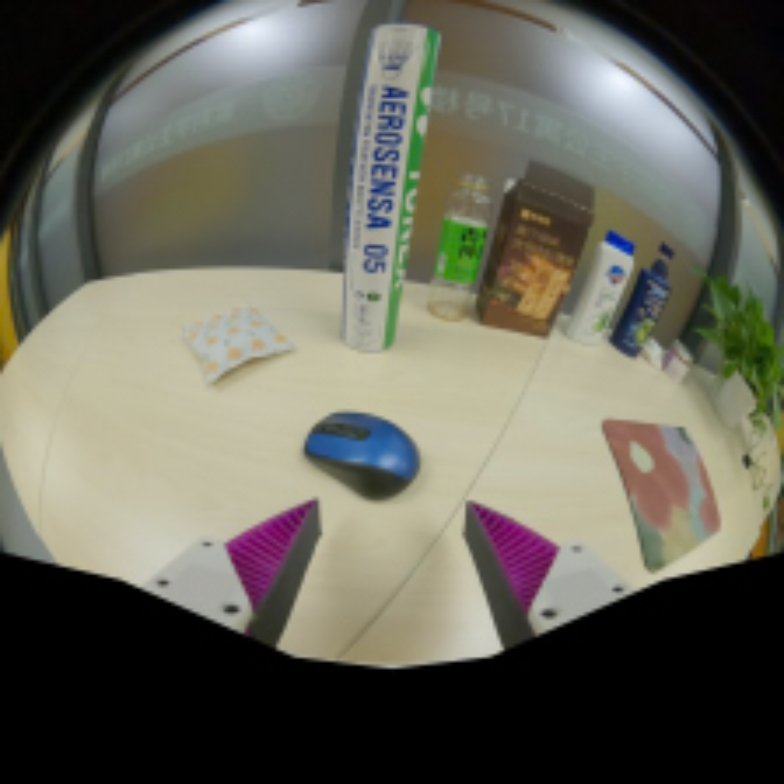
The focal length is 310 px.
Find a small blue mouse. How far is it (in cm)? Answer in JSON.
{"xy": [372, 456], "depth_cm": 21.4}
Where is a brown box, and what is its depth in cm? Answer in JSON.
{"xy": [544, 225], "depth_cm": 31.5}
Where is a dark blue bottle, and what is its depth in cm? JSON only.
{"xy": [628, 327], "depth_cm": 42.6}
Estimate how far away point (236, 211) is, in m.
0.513
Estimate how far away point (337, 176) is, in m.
0.460
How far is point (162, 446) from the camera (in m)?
0.223
